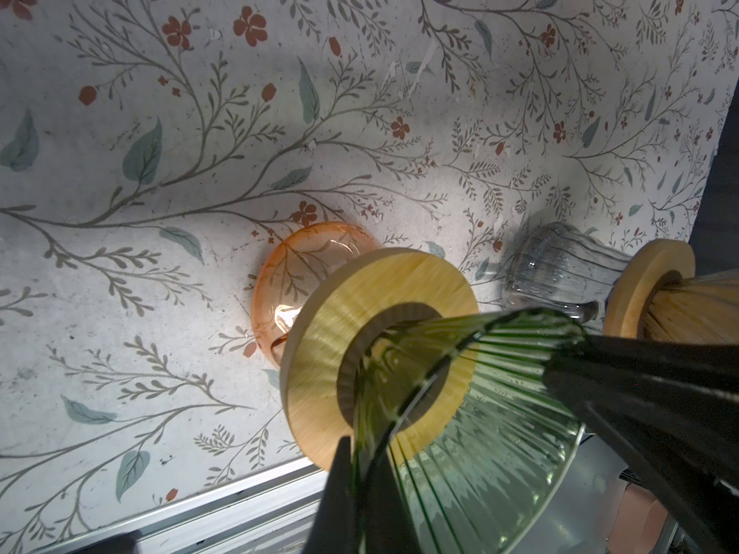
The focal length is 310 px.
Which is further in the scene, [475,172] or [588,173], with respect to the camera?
[588,173]

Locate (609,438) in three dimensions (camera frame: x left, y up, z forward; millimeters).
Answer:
(-80, -50, 106)

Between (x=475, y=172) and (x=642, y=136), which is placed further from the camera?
(x=642, y=136)

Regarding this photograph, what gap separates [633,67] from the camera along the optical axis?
331 mm

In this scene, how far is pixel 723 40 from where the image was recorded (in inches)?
15.87

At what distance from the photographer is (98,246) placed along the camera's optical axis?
153 millimetres

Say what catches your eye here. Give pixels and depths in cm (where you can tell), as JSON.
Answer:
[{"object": "wooden collar", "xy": [331, 345], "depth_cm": 12.2}, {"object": "grey glass carafe", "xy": [552, 268]}]

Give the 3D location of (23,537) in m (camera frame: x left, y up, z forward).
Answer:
(0.195, -0.137, 0.167)

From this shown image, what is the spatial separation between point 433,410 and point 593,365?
0.07 meters

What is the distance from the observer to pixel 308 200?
20.0 cm

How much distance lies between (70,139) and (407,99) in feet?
0.62

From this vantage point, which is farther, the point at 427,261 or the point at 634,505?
the point at 634,505

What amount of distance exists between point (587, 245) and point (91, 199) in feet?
1.15

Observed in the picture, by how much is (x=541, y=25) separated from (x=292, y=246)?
263 millimetres

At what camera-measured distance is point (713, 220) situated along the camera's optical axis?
0.54 meters

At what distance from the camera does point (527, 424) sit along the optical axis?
5.10 inches

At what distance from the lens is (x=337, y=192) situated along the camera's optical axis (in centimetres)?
20.9

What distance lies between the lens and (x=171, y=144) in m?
0.16
